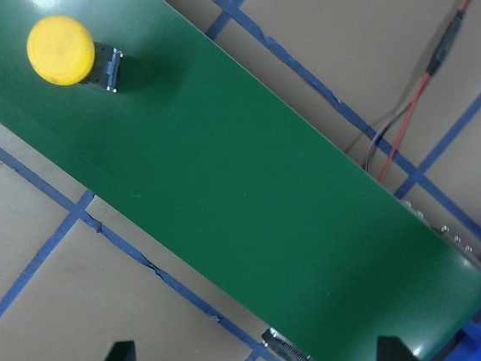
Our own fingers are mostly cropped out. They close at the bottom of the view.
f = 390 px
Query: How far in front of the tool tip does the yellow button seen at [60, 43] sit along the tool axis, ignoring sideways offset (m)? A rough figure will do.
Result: 0.11
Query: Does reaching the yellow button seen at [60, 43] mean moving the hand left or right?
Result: left
